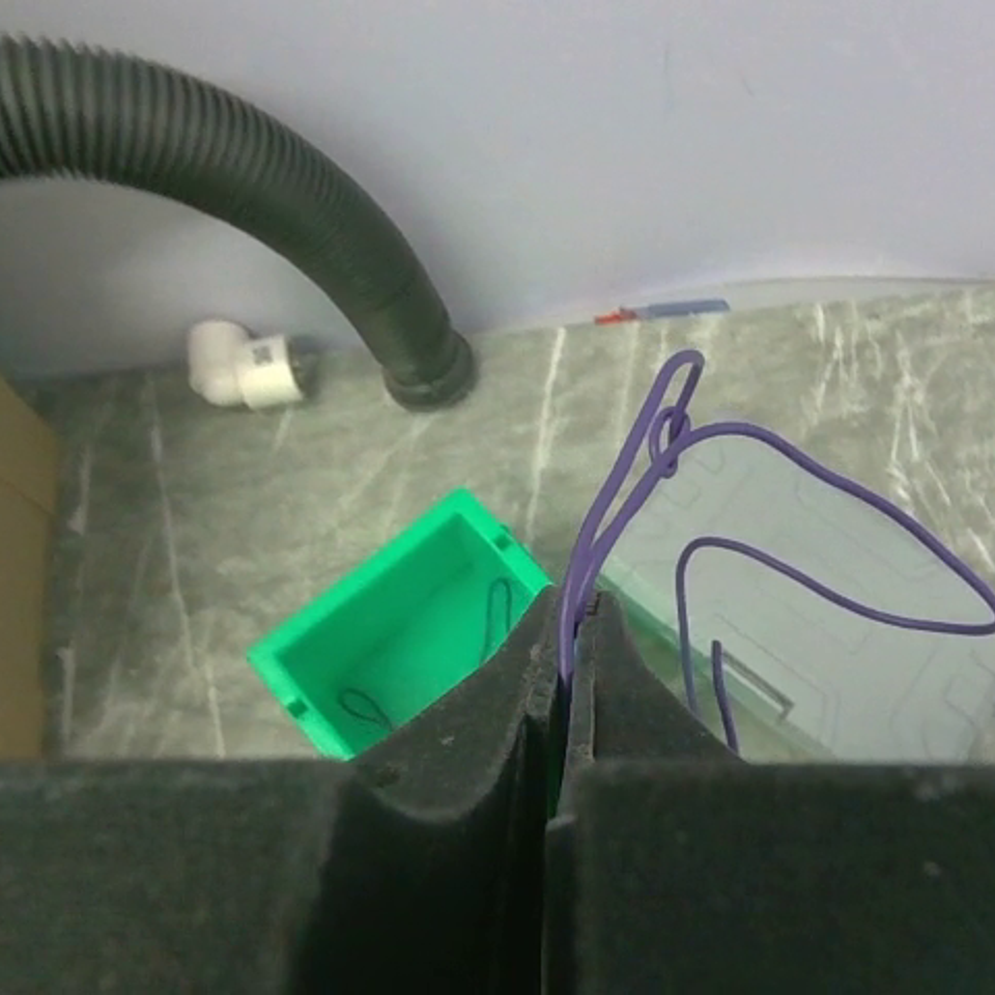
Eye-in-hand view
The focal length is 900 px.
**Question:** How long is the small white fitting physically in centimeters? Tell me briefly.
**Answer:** Looks like 6.0 cm.

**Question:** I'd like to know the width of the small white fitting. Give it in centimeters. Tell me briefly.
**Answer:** Just about 4.0 cm.

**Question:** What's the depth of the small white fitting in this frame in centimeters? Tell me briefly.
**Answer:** The depth is 48.7 cm.

